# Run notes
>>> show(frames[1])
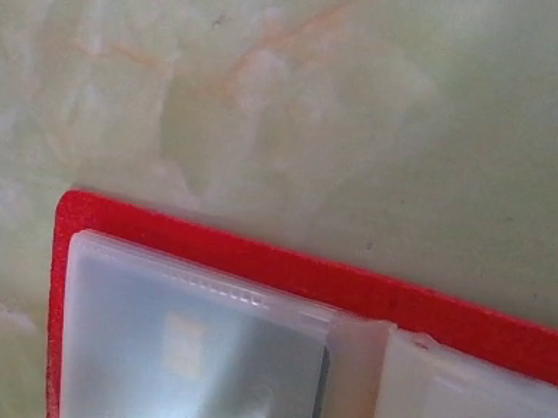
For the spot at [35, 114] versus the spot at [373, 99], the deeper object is the spot at [35, 114].
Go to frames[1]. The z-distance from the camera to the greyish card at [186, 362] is 9.8 cm.
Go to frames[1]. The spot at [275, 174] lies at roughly 9.2 cm from the camera.
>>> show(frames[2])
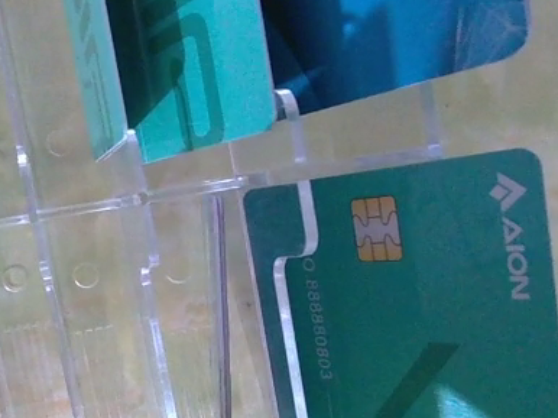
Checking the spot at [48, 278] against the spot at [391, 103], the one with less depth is the spot at [48, 278].
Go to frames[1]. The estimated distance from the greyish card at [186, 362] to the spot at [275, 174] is 3.7 cm.
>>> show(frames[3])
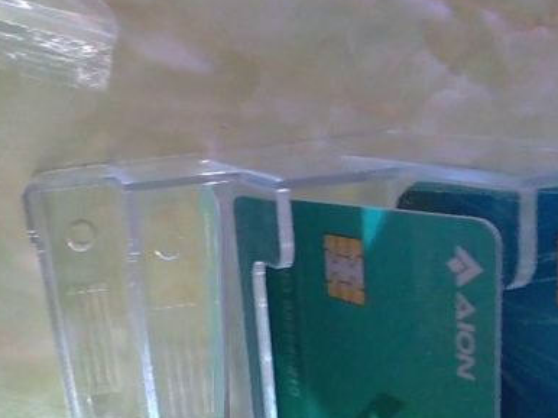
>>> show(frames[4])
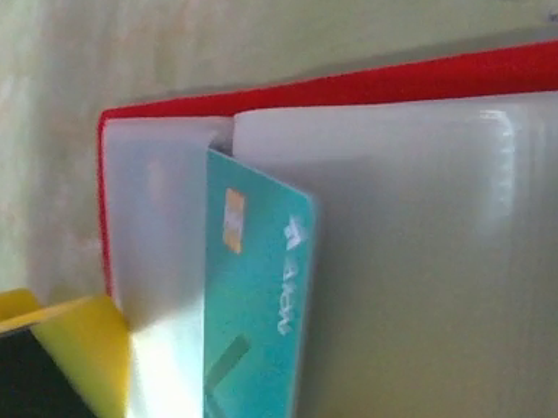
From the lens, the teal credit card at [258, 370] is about 10.2 cm away.
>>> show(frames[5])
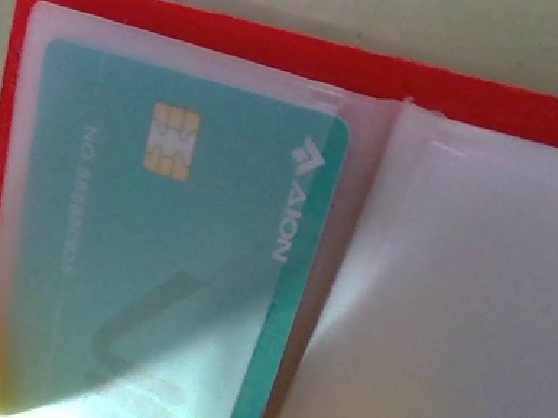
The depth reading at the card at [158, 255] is 9.2 cm.
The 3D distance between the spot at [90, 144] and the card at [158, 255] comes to 2.3 cm.
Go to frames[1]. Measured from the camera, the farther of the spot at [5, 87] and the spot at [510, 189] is the spot at [5, 87].
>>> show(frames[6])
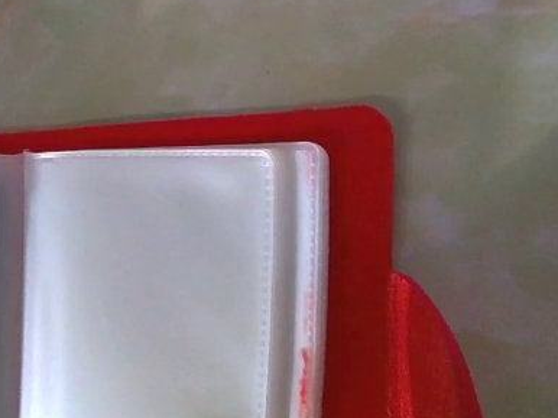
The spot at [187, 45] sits 12.2 cm from the camera.
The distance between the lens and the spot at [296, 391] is 10.6 cm.
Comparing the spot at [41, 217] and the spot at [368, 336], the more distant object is the spot at [41, 217].
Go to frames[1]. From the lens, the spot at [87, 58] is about 11.0 cm away.
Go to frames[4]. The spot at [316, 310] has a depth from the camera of 9.8 cm.
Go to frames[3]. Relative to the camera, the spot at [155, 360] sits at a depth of 16.2 cm.
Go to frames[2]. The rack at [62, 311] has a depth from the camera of 17.1 cm.
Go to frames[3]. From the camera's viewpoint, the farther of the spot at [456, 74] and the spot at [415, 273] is the spot at [456, 74].
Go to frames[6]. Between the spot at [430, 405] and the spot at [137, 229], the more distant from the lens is the spot at [137, 229].
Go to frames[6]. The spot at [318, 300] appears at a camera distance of 10.6 cm.
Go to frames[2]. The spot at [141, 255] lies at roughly 17.7 cm from the camera.
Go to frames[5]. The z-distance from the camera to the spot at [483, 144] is 7.7 cm.
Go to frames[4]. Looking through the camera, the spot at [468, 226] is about 8.0 cm away.
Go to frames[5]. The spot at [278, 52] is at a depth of 8.8 cm.
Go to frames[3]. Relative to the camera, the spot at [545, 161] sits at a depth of 17.6 cm.
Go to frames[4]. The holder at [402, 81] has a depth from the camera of 9.5 cm.
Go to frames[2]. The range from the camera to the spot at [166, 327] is 18.0 cm.
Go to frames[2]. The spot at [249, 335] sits 18.4 cm from the camera.
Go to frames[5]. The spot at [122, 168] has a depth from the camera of 9.3 cm.
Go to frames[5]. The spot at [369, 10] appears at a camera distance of 8.6 cm.
